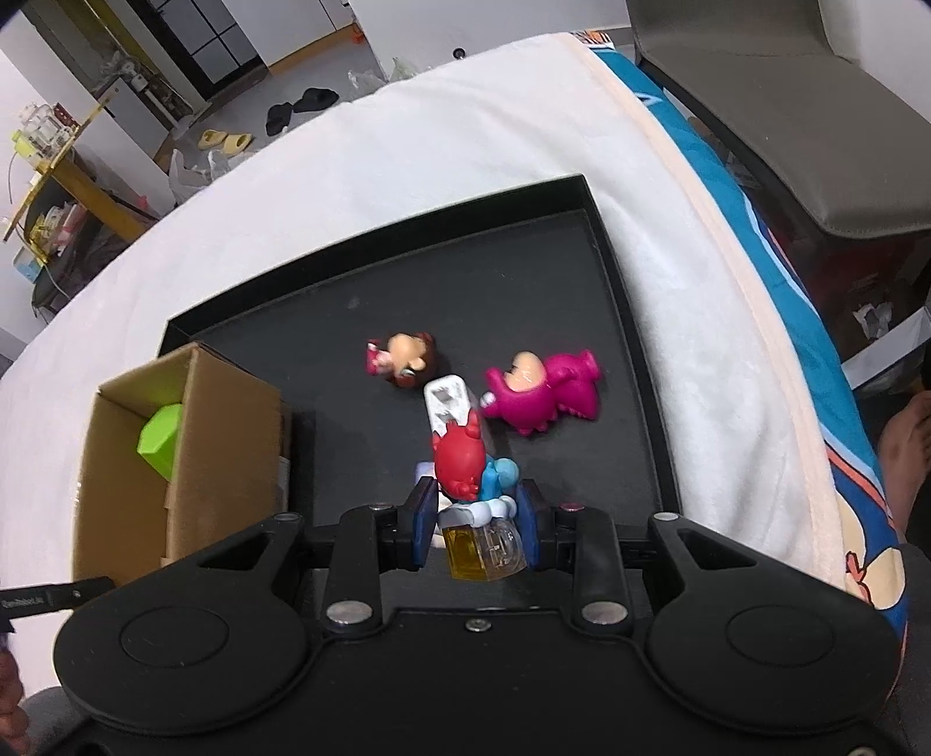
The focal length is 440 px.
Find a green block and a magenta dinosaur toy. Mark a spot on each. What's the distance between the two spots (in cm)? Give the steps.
Green block: pixel (160, 434), depth ≈ 24.3 cm
Magenta dinosaur toy: pixel (528, 397), depth ≈ 22.1 cm
Offset in the image plane ≈ 25.0 cm
Depth offset = 24.3 − 22.1 = 2.2 cm
Distance = √(offset in the image plane² + depth offset²) = √(25.0² + 2.2²) = 25.1 cm
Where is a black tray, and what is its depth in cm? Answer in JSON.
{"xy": [512, 271], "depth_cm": 28.9}
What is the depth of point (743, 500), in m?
0.19
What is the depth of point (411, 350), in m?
0.25
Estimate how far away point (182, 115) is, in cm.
206.4
